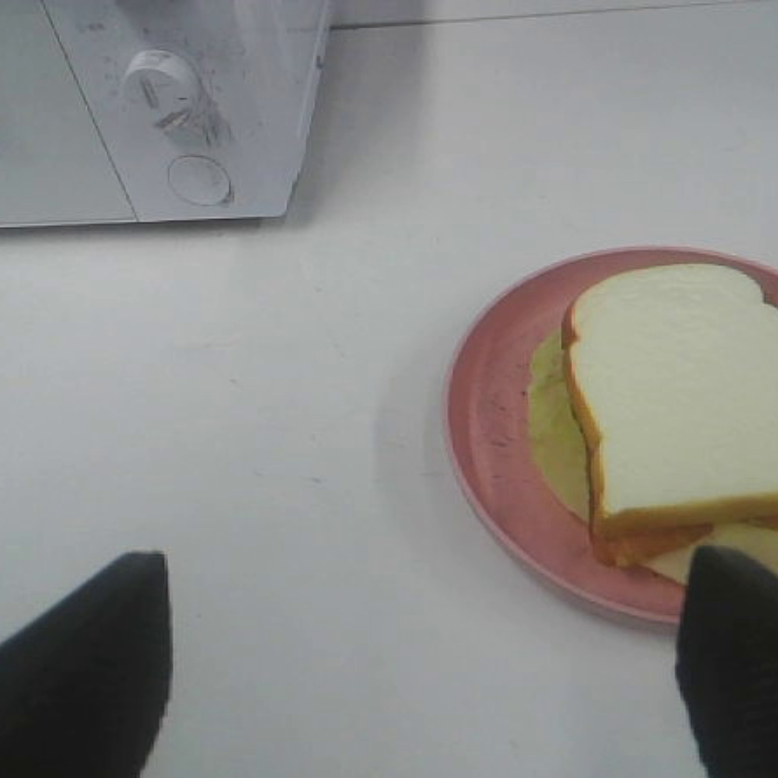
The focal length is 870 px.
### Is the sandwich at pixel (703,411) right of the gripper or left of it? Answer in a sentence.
To grasp the sandwich at pixel (703,411), the jaws have to slide right.

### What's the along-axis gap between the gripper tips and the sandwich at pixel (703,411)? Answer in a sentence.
The along-axis distance from the fingertips to the sandwich at pixel (703,411) works out to 23.7 centimetres.

